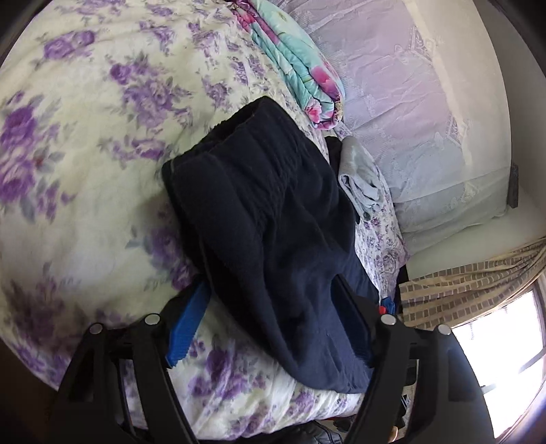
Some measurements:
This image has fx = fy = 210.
From the viewpoint of this photo, the point at (146, 210) is 0.090 m away.
The picture puts the point at (105, 164) at a depth of 0.071 m.
Ranking the point at (431, 107) and the point at (210, 229) by depth, the farther comes out as the point at (431, 107).
Relative to the camera, the point at (394, 140) sits at a depth of 0.803 m.
The distance between the lens and the point at (220, 102) is 0.181 m.
The point at (395, 338) and the point at (210, 229) are 0.086 m apart.
The distance from the camera to the point at (395, 338) is 0.060 m.
